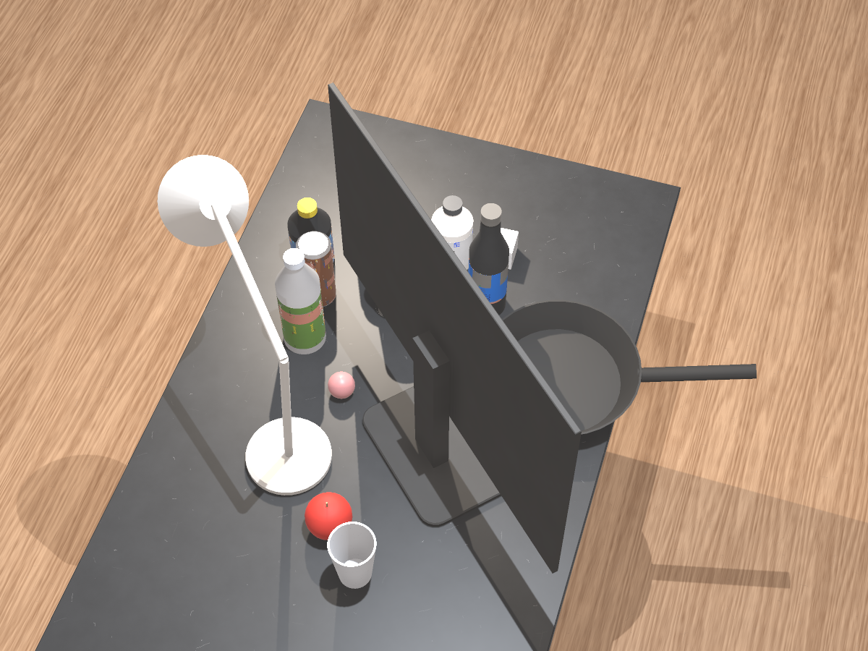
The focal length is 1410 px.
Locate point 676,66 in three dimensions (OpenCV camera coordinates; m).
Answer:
(0.617, -0.658, 3.587)

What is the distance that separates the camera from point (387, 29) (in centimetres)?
366.4

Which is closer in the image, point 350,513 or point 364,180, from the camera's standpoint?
point 364,180

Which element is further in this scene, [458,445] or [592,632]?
[592,632]

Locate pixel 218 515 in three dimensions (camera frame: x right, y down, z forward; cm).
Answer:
(-30.8, 27.1, 201.4)

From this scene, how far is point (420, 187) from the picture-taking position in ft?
7.710

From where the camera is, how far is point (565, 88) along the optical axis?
354.6cm

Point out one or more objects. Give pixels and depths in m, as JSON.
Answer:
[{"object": "pan", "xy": [595, 360], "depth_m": 2.154}, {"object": "monitor", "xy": [449, 362], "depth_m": 1.830}]

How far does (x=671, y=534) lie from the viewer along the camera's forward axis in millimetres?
2859

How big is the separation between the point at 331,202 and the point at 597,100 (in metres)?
1.370

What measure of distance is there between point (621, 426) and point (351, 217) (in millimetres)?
1204

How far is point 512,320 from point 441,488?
0.296m

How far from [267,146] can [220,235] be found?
1646mm

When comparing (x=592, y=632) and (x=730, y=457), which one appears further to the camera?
(x=730, y=457)

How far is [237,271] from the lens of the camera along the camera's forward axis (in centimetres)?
225.4

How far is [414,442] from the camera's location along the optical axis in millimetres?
2068

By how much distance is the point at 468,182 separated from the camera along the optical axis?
7.730ft

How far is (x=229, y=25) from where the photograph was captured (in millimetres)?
3673
